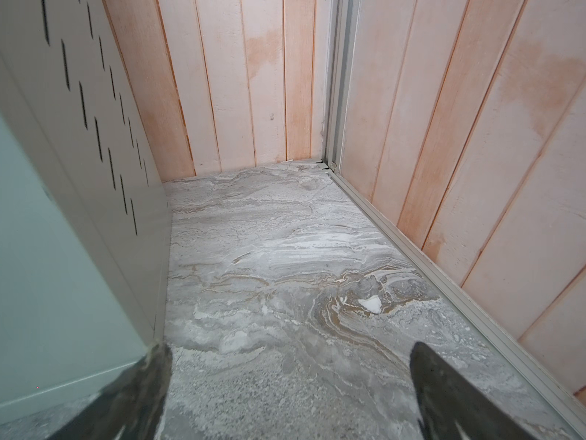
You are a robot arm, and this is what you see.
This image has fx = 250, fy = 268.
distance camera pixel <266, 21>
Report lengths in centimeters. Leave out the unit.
39.0

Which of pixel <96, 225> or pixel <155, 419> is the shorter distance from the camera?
pixel <155, 419>

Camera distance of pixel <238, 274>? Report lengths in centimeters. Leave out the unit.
26.6

